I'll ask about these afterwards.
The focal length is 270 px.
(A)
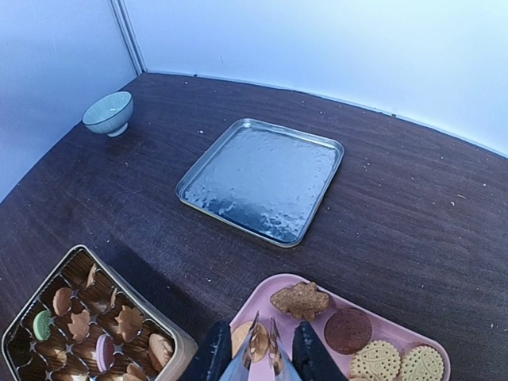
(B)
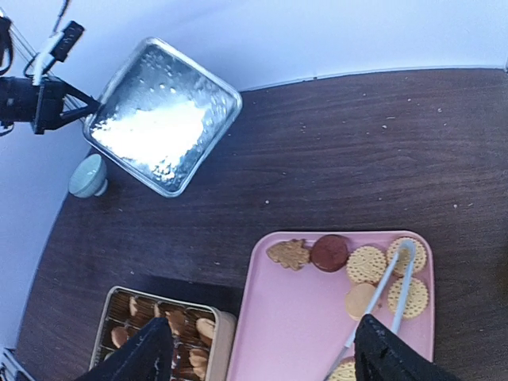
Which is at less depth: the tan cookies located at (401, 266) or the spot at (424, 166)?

the tan cookies located at (401, 266)

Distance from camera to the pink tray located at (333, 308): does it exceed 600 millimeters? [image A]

no

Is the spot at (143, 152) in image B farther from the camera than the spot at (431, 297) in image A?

yes

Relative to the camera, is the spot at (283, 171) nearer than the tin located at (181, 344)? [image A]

no

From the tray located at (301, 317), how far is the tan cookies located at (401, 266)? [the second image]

127 millimeters

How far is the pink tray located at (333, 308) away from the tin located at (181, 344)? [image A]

146 millimeters

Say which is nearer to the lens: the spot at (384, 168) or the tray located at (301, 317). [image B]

the tray located at (301, 317)

